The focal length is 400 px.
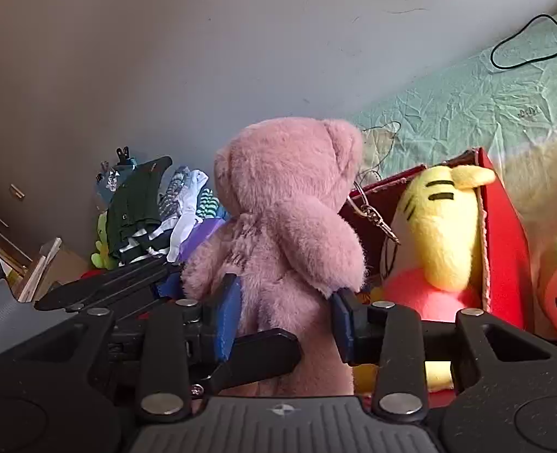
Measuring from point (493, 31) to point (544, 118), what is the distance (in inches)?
9.85

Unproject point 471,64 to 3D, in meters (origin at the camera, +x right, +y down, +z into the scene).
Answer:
(0.330, -0.270, 0.598)

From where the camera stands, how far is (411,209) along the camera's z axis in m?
0.26

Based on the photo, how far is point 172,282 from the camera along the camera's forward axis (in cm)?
22.3

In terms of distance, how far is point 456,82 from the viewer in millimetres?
601

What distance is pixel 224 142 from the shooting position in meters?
0.98

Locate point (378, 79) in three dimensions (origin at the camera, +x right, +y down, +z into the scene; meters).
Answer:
(0.190, -0.276, 0.720)

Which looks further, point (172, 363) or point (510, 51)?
point (510, 51)

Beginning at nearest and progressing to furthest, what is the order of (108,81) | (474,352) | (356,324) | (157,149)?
(474,352)
(356,324)
(108,81)
(157,149)

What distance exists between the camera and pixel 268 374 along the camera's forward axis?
14.4 centimetres

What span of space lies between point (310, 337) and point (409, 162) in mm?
475

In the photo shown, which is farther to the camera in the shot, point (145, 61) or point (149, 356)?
point (145, 61)

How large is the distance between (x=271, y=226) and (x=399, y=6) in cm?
60.0

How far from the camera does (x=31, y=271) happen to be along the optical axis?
1.27m

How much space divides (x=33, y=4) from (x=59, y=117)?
393 mm

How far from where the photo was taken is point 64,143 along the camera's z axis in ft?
3.95

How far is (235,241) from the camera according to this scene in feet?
0.58

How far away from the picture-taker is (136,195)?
891 millimetres

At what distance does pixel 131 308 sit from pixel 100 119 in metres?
1.00

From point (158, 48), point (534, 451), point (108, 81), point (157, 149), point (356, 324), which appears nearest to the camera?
point (534, 451)

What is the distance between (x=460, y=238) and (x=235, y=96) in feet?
2.40

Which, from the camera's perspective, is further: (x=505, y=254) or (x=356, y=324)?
(x=505, y=254)

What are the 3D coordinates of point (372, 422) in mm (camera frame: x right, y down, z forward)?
(13, 28, 52)
